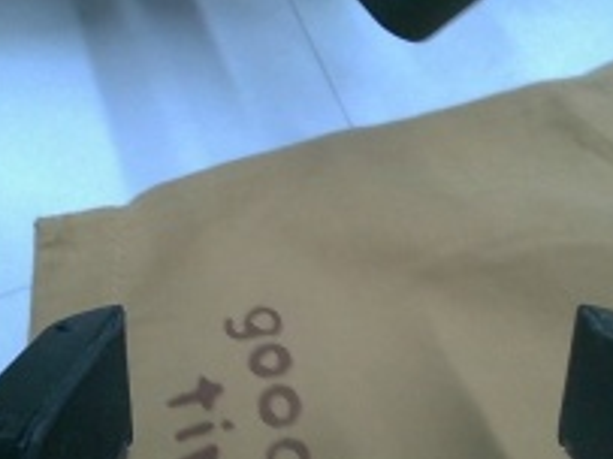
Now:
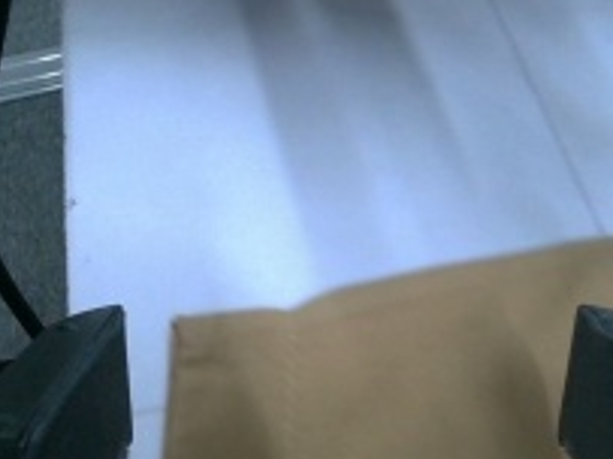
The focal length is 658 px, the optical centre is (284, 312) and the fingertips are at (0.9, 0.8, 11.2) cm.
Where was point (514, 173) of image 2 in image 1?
[283, 98]
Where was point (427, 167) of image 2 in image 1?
[216, 104]
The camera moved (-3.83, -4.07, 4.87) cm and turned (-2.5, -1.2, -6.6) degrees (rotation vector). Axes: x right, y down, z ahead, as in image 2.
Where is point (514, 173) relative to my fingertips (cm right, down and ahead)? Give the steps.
In image 1: (283, 98)
Lens distortion: small
Without the rotation = (283, 98) rotated by (2.5, 1.2, 6.6) degrees = (324, 68)
Disparity in x = 324 - 514 = -190 px
Pixels from centre = 324 - 284 = 40 px
Depth = (focal length * move right - pixels from centre * move ahead) / disparity = (658 * (-3.83) - 40 * 4.87) / (-190) = (-2520.14 - 194.8) / (-190) = -2714.94 / (-190) = 14.3 cm
Right of the camera = (x - centre x) * depth / focal length = (514 - 284) * 14.3 / 658 = 5.0 cm
Down from the camera = (y - centre y) * depth / focal length = (173 - 312) * 14.3 / 658 = -3.0 cm
From the fingertips = (right, down, depth) - fingertips = (5.0, -3.0, 14.3) - (0.9, 0.8, 11.2) = (4.1, -3.8, 3.1) cm
Would the fingertips close on that exact spot? no
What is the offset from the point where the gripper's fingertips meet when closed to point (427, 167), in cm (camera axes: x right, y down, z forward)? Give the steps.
In image 1: (216, 104)
Lens distortion: small
Without the rotation = (216, 104) rotated by (2.5, 1.2, 6.6) degrees = (255, 67)
Disparity in x = 255 - 427 = -172 px
Pixels from centre = 255 - 284 = -29 px
Depth = (focal length * move right - pixels from centre * move ahead) / disparity = (658 * (-3.83) - (-29) * 4.87) / (-172) = (-2520.14 - (-141.23)) / (-172) = -2378.91 / (-172) = 13.8 cm
Right of the camera = (x - centre x) * depth / focal length = (427 - 284) * 13.8 / 658 = 3.0 cm
Down from the camera = (y - centre y) * depth / focal length = (167 - 312) * 13.8 / 658 = -3.0 cm
From the fingertips = (right, down, depth) - fingertips = (3.0, -3.0, 13.8) - (0.9, 0.8, 11.2) = (2.1, -3.8, 2.6) cm
Would the fingertips close on that exact spot? no
